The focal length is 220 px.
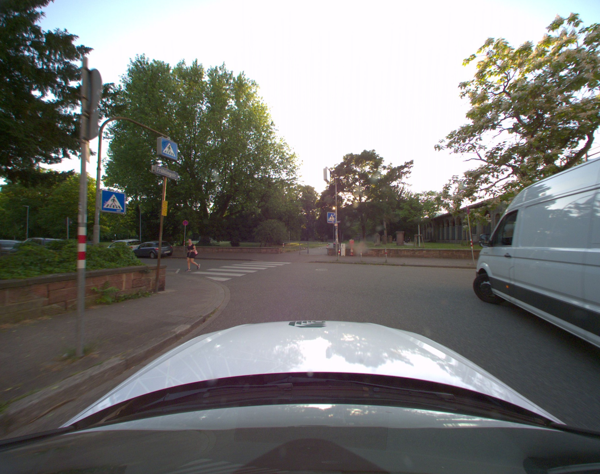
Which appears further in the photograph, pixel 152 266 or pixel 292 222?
pixel 292 222

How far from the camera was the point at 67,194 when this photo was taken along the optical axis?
34.3m

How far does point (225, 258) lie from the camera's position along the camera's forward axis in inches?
696

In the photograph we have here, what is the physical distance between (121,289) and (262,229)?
15.6m

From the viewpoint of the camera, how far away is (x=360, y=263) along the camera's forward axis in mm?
12650

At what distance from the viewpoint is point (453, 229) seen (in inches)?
1686

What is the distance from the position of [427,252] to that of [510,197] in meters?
11.9

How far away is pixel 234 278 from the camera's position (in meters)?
8.63

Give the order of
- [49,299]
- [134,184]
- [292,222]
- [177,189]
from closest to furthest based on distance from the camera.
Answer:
[49,299], [177,189], [134,184], [292,222]

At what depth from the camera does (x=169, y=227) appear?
29.5m

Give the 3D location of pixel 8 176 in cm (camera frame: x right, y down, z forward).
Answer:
(-1012, -200, 768)

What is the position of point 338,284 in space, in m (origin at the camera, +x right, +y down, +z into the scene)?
(1.07, 1.50, 6.99)

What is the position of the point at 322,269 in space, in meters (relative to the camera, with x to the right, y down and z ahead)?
(0.84, 1.55, 10.33)

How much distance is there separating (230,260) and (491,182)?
16.4m

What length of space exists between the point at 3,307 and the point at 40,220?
52.1 metres

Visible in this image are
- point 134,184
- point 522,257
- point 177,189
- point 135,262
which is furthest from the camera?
point 134,184

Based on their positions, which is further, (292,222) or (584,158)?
(292,222)

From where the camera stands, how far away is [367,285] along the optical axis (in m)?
6.84

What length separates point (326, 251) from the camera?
20506mm

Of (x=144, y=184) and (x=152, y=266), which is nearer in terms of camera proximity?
(x=152, y=266)

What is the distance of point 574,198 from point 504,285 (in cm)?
214

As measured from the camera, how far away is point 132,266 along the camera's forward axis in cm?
550

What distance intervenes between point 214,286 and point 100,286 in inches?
114
